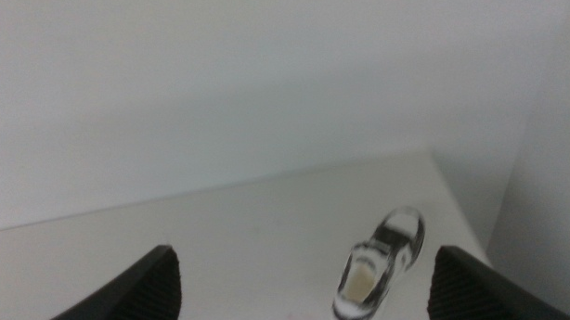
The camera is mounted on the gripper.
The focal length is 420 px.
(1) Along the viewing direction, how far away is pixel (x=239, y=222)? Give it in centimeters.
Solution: Approx. 57.4 cm.
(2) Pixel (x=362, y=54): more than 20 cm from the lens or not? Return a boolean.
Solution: True
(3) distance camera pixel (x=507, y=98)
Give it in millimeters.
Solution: Approx. 594 mm.
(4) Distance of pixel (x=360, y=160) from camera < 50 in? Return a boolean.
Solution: True
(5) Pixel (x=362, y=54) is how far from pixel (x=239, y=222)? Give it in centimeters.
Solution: Approx. 27.2 cm.
